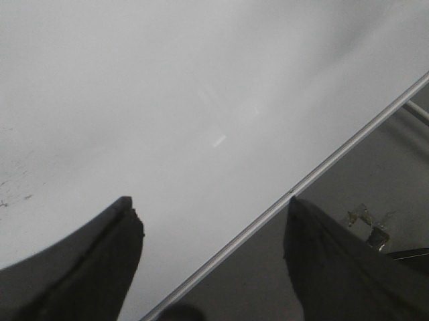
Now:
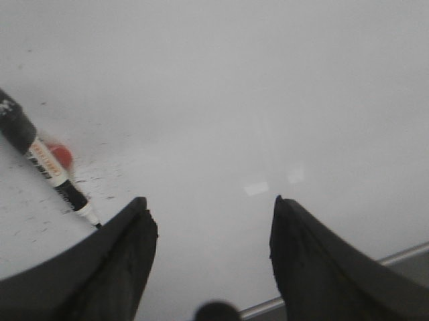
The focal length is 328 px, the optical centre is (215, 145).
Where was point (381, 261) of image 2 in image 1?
[327, 159]
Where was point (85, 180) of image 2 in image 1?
out of view
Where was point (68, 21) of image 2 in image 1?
out of view
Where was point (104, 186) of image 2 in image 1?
[14, 191]
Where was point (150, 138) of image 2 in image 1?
[37, 124]
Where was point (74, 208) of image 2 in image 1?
out of view
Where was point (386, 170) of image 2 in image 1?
[296, 72]
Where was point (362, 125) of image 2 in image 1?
[254, 36]
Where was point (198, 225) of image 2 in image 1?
[134, 191]
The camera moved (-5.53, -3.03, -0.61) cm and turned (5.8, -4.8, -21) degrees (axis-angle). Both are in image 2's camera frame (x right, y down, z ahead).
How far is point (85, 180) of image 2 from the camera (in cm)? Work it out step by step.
Match in image 1: out of view, so can't triangulate
Depth by eye ≈ 29.6 cm
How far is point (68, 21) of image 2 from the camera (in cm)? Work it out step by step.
Match in image 1: out of view, so can't triangulate
Depth by eye ≈ 23.9 cm
